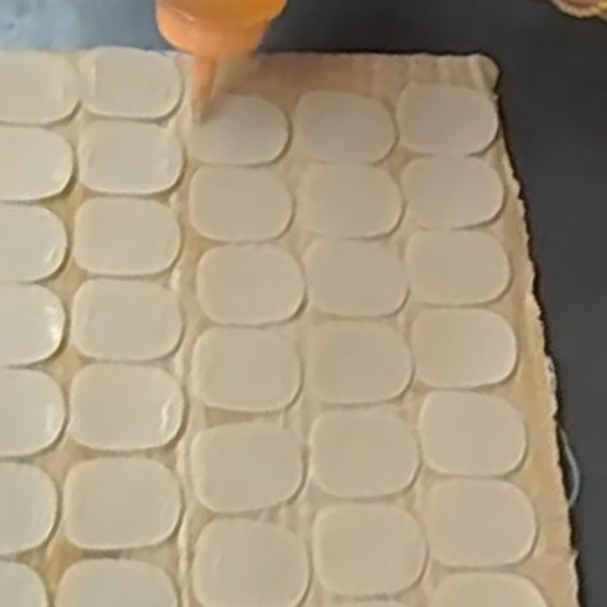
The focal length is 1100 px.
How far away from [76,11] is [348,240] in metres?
0.140

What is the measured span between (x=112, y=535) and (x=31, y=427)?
4.0 centimetres

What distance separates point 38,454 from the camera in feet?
1.092

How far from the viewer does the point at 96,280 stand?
1.152 feet

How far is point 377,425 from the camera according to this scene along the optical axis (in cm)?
35.9

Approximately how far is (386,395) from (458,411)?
0.024 m

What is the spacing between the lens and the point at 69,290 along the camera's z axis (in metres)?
0.348

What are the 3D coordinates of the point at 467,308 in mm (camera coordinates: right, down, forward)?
(54, 1, 374)

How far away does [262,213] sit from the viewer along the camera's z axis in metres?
0.368

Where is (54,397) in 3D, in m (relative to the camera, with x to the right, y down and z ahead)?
(-0.076, 0.028, 0.338)

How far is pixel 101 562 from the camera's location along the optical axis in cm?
33.0

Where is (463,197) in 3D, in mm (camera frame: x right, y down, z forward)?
(55, -37, 383)

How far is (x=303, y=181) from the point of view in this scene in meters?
0.373

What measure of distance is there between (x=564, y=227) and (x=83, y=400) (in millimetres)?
188

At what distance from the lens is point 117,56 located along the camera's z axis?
36.8 cm

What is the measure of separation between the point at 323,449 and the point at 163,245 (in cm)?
8.2

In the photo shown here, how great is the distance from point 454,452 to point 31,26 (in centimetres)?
21.7

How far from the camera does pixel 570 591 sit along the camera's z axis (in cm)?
36.0
